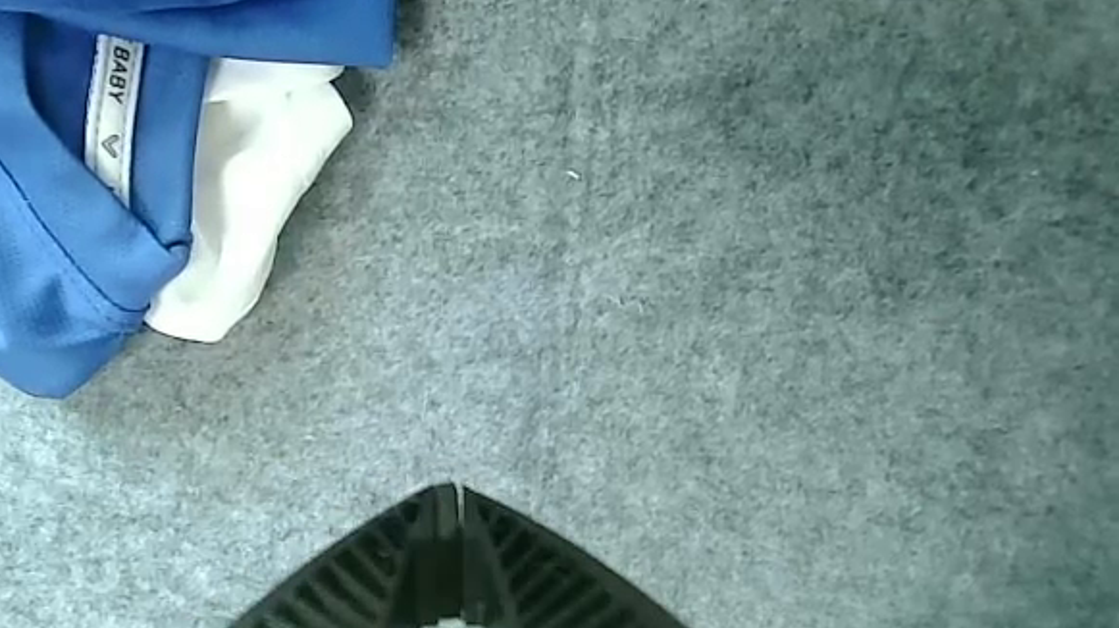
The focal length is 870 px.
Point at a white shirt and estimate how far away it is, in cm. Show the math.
Pixel: (253, 185)
Edges: (215, 342), (291, 66)
Span in the image = √((291 − 215)² + (342 − 66)²) = 286 px
Actual span ≈ 7.6 cm
Distance = focal length × actual span ÷ span in the image = 870 × 7.6 ÷ 286 = 23.1 cm
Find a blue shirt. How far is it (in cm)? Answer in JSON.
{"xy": [31, 185], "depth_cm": 20.5}
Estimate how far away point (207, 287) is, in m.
0.225
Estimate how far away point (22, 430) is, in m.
0.274
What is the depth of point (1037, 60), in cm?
20.9
